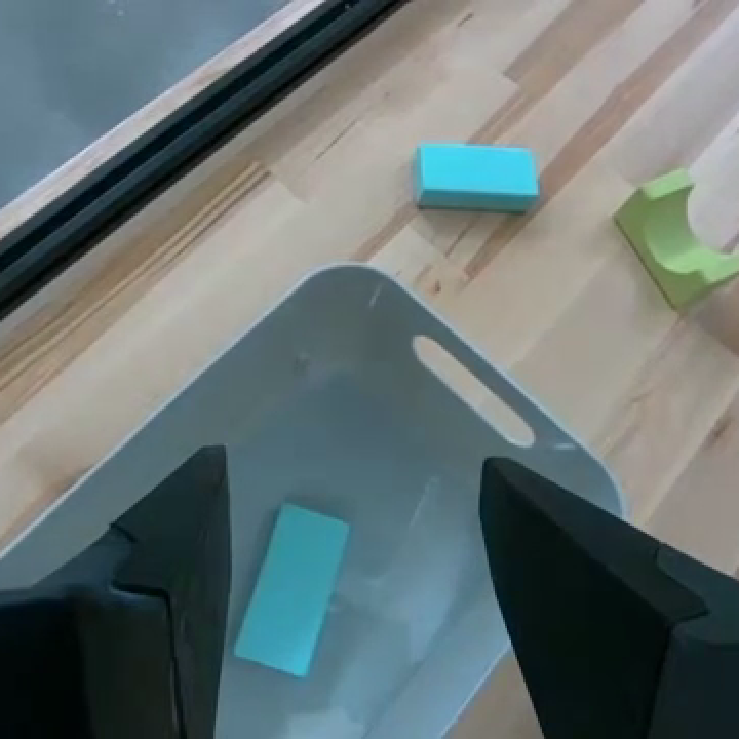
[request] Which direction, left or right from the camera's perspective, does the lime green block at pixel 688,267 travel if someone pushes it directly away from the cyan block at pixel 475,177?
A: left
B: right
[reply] B
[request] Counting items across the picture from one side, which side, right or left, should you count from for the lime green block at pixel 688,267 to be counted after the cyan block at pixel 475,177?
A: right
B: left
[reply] B
